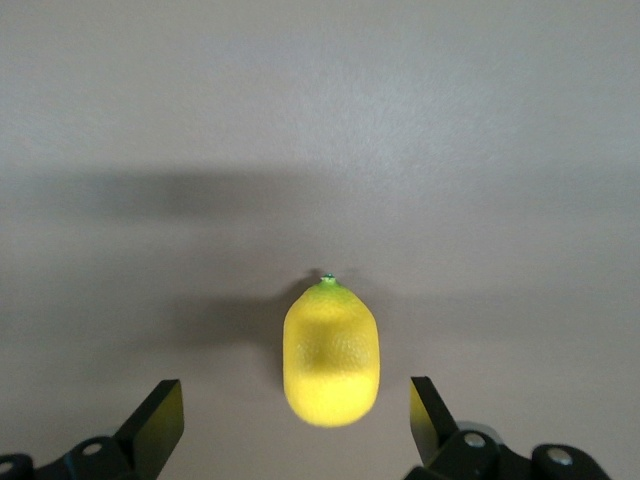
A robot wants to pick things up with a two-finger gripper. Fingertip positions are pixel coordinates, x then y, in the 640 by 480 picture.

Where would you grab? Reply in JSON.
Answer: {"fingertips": [[266, 348], [392, 347]]}

